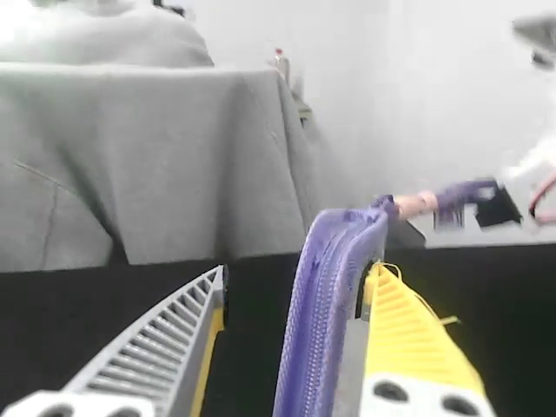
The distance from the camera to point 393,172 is 171.3 cm.
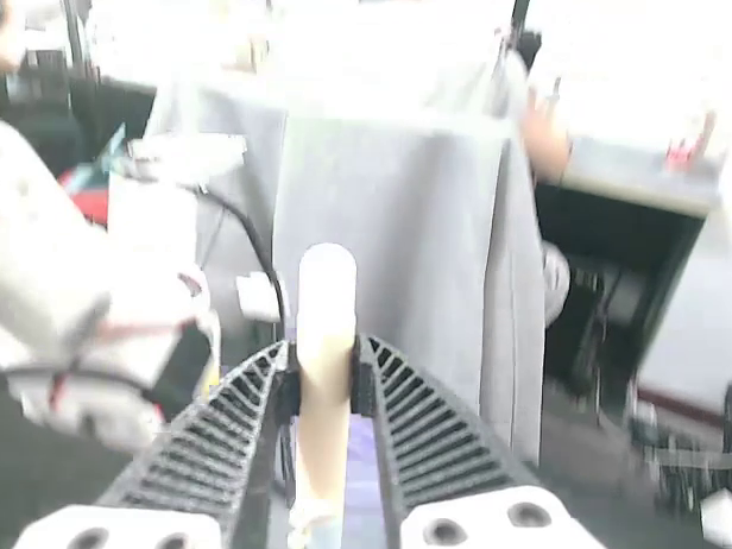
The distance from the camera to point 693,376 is 162.3 cm.
